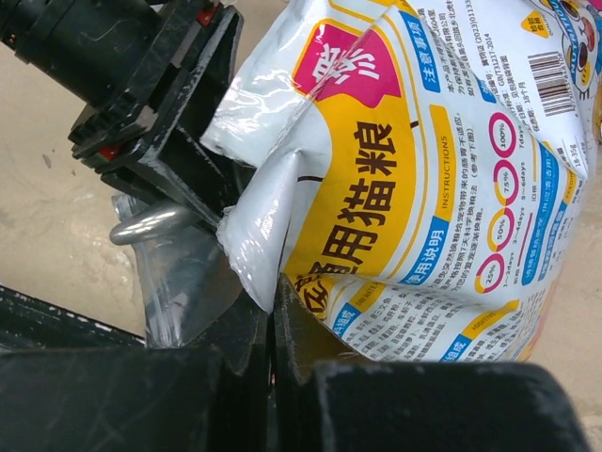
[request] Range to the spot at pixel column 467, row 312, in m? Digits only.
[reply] 0.189
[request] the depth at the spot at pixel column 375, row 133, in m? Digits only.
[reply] 0.151
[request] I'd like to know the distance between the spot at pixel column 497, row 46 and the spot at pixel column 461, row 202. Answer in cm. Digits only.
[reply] 7.6
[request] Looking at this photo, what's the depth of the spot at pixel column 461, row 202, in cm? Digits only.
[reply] 16.9
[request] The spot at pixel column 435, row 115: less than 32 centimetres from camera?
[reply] yes
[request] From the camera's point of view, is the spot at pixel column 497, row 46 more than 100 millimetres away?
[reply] yes
